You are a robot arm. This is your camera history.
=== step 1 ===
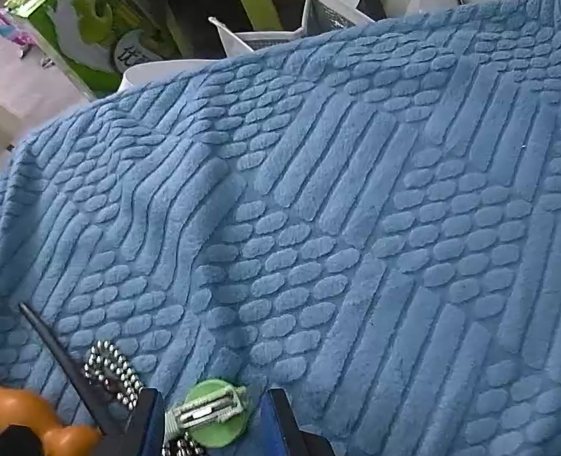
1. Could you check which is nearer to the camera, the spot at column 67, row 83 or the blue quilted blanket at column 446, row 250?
The blue quilted blanket at column 446, row 250
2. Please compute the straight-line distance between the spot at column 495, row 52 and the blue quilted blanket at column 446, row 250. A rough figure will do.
About 124 millimeters
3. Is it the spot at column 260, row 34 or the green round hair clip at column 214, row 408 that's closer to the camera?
The green round hair clip at column 214, row 408
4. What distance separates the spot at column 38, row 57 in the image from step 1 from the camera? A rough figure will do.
About 1076 millimeters
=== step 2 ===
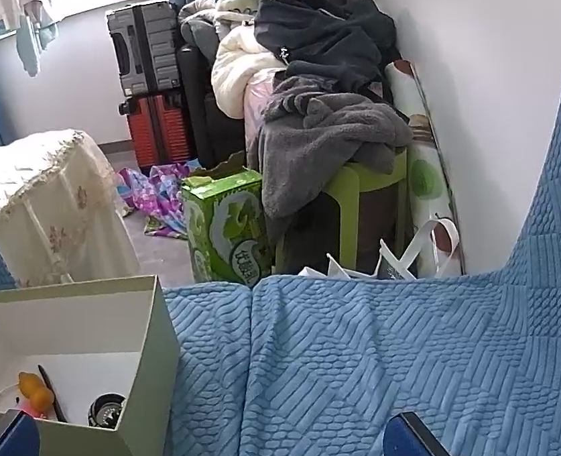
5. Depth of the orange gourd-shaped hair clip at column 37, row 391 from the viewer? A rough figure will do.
About 356 millimeters
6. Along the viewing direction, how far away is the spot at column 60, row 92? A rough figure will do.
About 2198 millimeters
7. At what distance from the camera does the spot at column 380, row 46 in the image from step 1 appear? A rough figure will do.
About 202 millimeters
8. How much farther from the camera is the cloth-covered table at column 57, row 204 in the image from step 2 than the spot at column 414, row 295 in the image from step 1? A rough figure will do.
599 millimeters
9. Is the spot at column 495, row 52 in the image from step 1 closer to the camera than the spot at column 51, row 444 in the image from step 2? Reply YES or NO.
YES
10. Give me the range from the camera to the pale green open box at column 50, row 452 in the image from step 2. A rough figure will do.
About 261 millimeters
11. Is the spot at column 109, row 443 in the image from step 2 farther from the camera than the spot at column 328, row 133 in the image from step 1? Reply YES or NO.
YES
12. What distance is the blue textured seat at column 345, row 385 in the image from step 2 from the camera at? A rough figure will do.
About 406 millimeters
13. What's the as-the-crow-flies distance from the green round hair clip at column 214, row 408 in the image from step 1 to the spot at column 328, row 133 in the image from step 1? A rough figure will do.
About 125 millimeters
